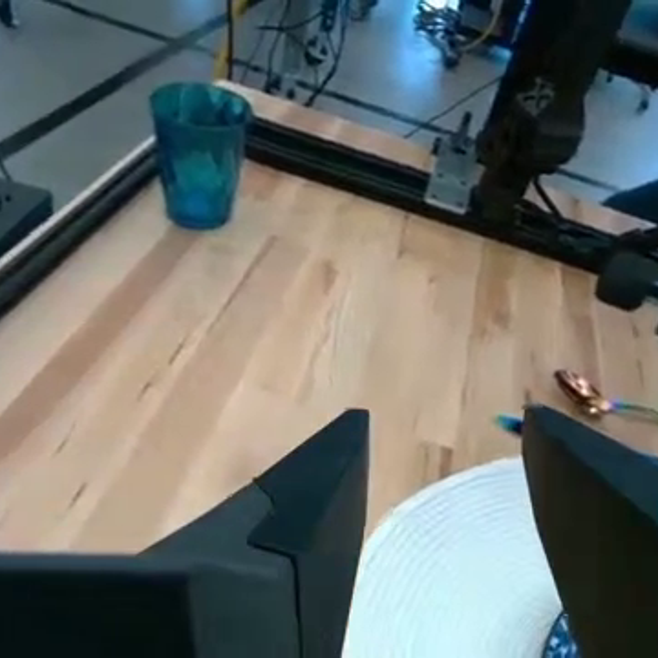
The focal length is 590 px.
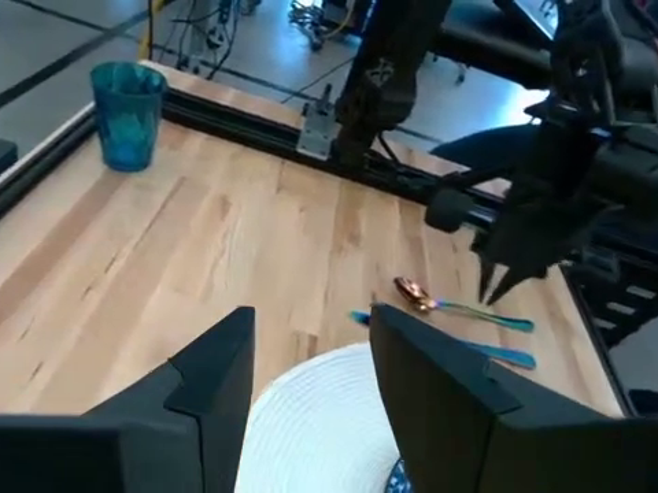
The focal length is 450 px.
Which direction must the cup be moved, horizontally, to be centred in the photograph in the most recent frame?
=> right
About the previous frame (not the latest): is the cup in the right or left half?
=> left
